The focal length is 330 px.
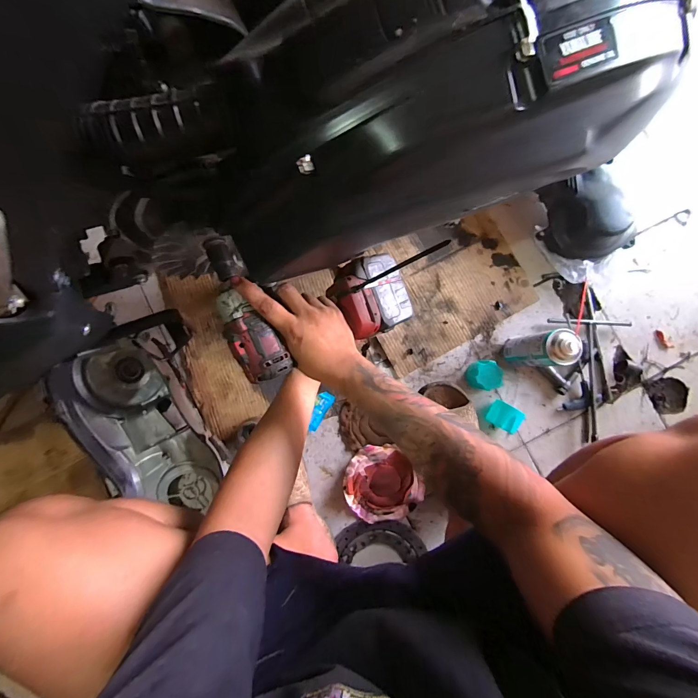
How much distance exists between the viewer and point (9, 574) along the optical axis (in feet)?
0.86

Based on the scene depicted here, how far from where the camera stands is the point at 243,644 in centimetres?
26.0

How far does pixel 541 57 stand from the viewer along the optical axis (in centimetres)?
19.5

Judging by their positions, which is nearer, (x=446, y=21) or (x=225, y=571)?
(x=446, y=21)

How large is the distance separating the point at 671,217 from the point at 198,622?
1117 mm

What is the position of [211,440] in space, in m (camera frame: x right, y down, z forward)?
(-0.258, 0.173, 0.614)

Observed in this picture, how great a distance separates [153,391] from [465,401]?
2.076ft

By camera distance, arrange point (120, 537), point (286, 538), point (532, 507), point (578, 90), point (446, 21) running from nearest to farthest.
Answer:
point (446, 21) → point (578, 90) → point (532, 507) → point (120, 537) → point (286, 538)

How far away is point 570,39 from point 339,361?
12.38 inches

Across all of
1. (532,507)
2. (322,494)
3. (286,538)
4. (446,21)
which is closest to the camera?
(446,21)

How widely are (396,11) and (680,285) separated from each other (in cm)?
90.7

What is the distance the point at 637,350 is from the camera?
2.387 feet

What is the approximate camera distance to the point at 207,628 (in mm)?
248

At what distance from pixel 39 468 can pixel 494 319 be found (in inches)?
39.13

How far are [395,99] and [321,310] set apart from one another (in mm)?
227

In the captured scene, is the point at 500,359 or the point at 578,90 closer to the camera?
the point at 578,90

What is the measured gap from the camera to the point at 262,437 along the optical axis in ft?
1.35

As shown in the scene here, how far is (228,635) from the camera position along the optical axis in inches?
10.00

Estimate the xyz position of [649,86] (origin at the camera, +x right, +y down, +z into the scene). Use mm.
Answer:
(213, -185, 232)

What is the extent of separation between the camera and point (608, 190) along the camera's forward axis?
634 millimetres

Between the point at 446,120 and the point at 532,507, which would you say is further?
the point at 532,507

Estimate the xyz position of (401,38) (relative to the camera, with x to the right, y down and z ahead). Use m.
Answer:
(0.031, -0.183, 0.193)

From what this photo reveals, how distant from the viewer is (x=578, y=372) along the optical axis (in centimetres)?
70.7
